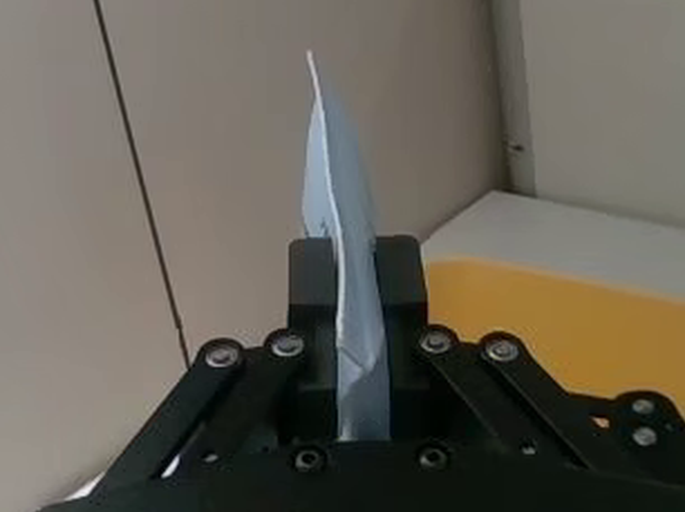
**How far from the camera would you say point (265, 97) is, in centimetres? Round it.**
Maybe 66 centimetres.

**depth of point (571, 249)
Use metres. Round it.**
0.82 metres from the camera.

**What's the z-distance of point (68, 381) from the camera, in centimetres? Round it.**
Somewhere near 62 centimetres.

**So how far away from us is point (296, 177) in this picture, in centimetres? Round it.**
Its depth is about 71 centimetres.

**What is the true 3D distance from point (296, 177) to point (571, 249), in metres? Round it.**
Approximately 0.28 metres.

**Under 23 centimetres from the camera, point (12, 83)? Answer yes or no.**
No

